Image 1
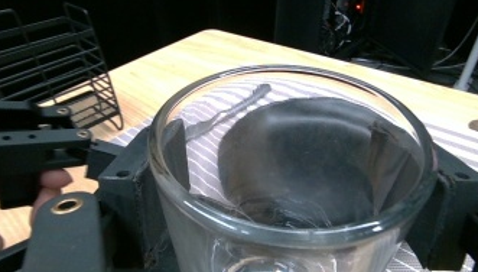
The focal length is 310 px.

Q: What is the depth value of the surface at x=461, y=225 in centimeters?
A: 7.4 centimetres
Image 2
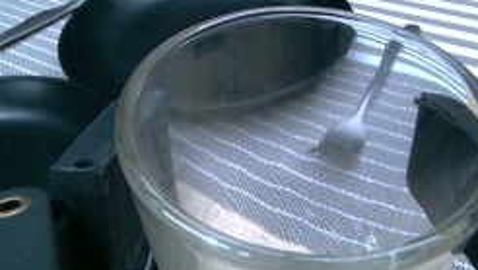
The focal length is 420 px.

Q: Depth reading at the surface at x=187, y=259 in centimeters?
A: 6.6 centimetres
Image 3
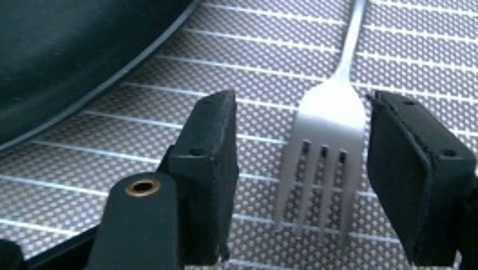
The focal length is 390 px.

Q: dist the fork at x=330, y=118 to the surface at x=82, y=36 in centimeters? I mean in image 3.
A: 8.8 centimetres
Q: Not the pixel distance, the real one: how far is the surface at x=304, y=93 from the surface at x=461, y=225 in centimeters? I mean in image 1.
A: 6.0 centimetres
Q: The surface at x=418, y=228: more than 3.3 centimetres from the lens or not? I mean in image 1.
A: yes
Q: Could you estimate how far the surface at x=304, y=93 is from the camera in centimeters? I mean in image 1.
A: 11.0 centimetres
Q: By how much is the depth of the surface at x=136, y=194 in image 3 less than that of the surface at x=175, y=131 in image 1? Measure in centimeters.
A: 2.2 centimetres
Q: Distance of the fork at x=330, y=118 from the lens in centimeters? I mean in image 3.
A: 12.7 centimetres
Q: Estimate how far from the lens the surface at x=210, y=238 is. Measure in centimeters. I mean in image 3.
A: 7.6 centimetres
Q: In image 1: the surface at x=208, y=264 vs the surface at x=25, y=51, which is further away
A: the surface at x=25, y=51
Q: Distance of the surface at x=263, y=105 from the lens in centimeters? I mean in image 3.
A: 13.3 centimetres
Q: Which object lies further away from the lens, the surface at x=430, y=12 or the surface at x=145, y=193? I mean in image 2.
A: the surface at x=430, y=12
